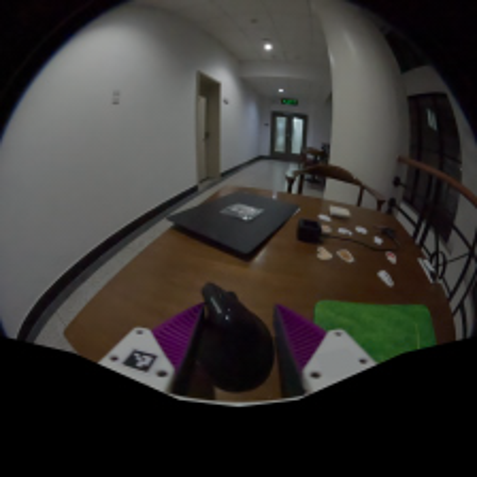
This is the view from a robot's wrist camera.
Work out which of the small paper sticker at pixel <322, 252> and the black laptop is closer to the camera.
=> small paper sticker
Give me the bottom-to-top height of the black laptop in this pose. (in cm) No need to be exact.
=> 2
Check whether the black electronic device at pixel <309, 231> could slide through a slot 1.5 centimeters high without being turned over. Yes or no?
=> no
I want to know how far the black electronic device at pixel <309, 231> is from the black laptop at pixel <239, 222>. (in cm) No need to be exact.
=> 16
